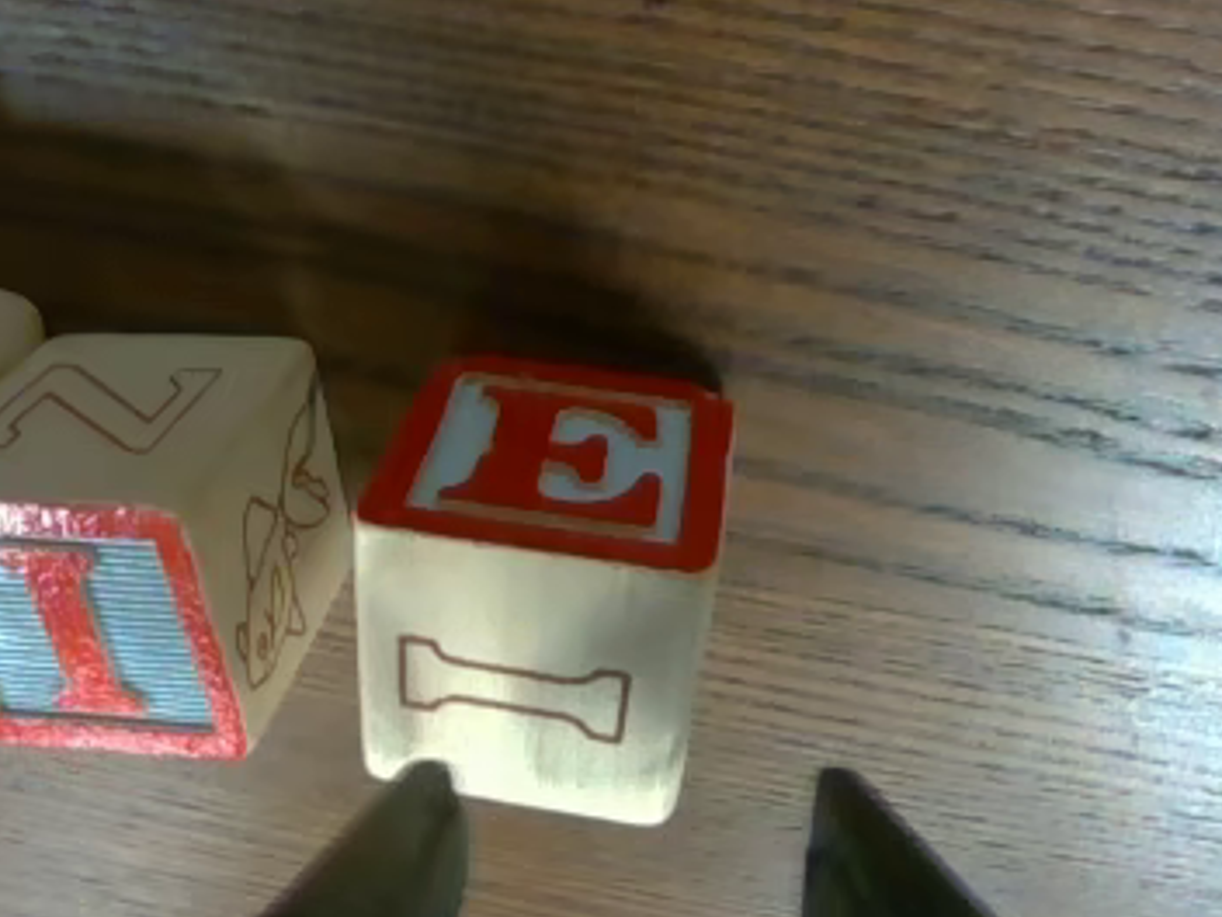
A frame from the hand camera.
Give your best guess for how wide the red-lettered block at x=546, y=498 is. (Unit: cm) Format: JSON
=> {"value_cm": 2.9}
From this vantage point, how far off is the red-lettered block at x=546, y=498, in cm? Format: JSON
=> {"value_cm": 9.5}
